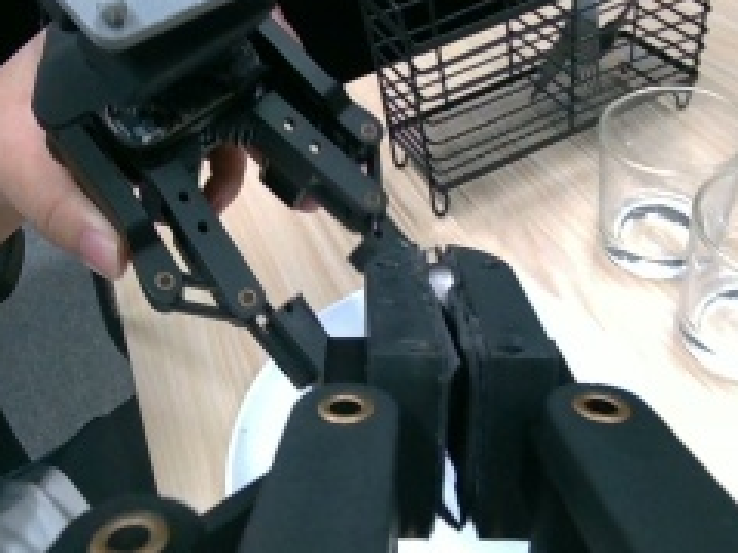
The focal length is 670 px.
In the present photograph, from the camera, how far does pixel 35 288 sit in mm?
1432

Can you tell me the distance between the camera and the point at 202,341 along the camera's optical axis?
0.41 m

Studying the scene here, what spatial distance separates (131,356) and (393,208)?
195 millimetres

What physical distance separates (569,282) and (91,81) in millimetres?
292

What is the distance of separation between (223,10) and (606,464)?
0.515 feet

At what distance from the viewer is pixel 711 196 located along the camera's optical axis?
12.35 inches

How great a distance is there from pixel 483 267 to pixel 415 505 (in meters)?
0.04

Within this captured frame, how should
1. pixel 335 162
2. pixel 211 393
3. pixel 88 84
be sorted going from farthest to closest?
pixel 211 393 > pixel 335 162 > pixel 88 84

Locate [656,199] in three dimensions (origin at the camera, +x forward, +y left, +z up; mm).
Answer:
(334, -144, 39)

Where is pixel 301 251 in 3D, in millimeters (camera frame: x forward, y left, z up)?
(450, 45, 17)

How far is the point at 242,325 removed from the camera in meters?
0.19

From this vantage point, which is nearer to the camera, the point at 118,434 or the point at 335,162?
the point at 335,162

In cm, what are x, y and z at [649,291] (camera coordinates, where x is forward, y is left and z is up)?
(37.7, -15.9, -0.9)

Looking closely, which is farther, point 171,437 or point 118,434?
point 118,434

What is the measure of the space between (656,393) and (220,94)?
0.26m

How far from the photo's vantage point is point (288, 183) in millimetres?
223

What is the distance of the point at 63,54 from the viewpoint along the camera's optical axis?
178 mm

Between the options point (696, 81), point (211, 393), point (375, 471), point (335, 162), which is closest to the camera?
point (375, 471)

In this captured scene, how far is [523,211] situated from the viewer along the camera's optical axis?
0.44 m

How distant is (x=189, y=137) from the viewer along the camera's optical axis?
0.19 m

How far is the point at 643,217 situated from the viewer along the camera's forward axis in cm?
34.9

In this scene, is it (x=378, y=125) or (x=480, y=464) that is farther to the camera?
(x=378, y=125)

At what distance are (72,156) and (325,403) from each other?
141 mm
